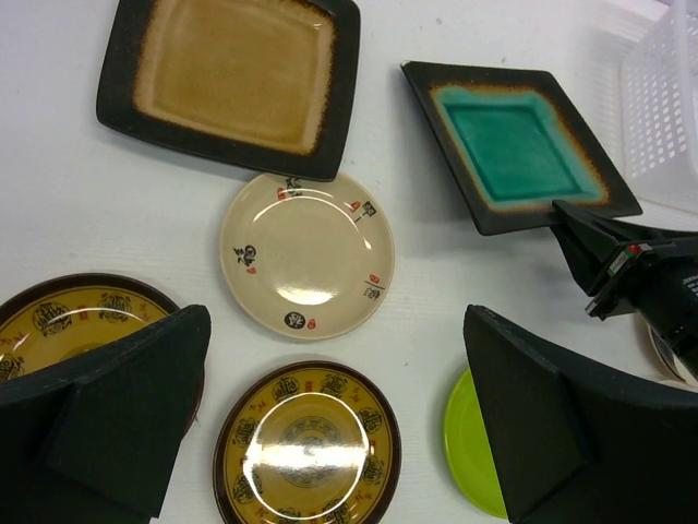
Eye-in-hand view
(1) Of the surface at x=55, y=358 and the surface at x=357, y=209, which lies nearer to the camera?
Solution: The surface at x=55, y=358
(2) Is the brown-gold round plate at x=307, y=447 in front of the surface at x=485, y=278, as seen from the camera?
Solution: Yes
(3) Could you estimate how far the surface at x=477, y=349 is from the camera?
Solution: 13.6cm
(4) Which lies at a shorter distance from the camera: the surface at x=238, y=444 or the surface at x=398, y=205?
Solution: The surface at x=238, y=444
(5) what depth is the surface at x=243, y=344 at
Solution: 33.9cm
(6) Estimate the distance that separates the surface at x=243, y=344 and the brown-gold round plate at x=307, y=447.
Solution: 9.6cm
